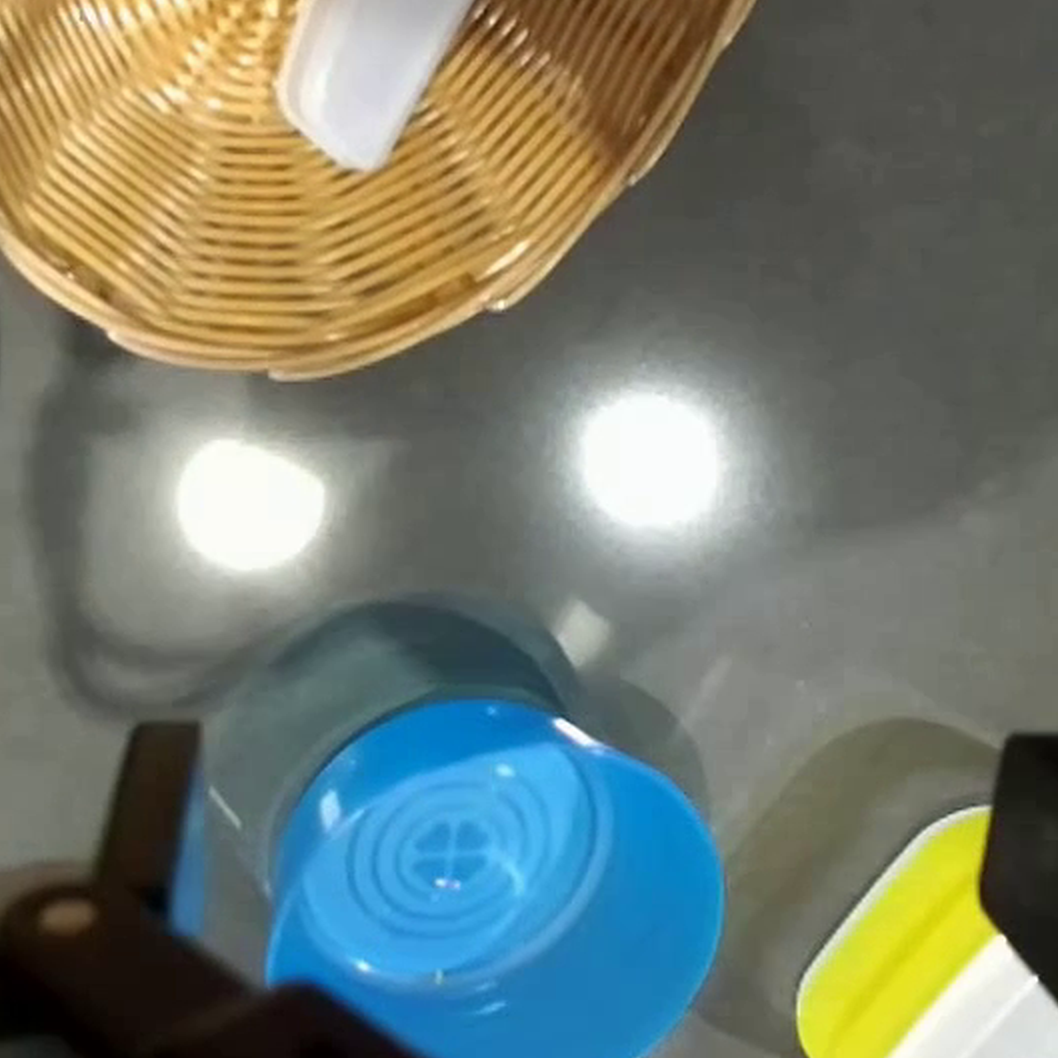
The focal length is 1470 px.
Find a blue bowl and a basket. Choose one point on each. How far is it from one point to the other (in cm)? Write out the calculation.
Blue bowl: pixel (497, 869), depth: about 41.3 cm
Basket: pixel (87, 29), depth: about 29.6 cm
Gap in the image plane: about 21.1 cm
Depth gap = 41.3 - 29.6 = 11.7 cm
Straight-line distance = sqrt(gap in the image plane^2 + depth gap^2) = sqrt(21.1^2 + 11.7^2) = 24.1 cm
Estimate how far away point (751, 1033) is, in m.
0.469
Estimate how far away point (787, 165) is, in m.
0.346
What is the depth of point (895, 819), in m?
0.442
